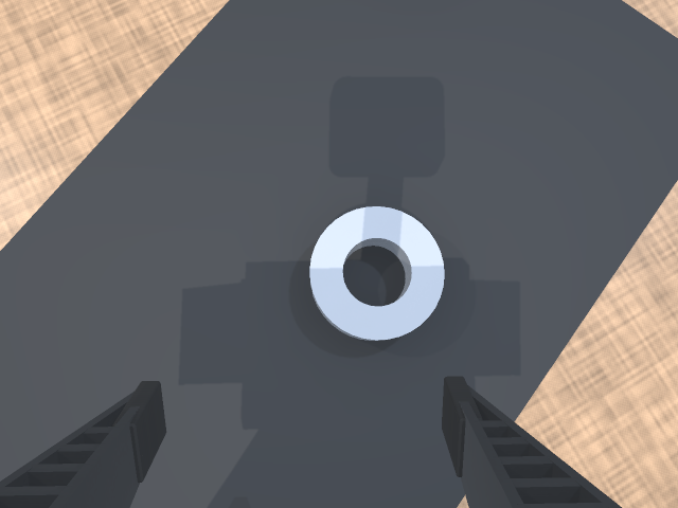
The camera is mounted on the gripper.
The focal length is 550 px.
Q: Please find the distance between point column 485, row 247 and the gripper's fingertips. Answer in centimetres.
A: 16.2 cm
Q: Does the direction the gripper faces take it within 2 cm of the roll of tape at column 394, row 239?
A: no
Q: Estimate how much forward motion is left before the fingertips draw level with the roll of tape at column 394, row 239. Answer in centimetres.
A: 12.0 cm
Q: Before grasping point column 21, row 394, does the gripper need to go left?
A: yes
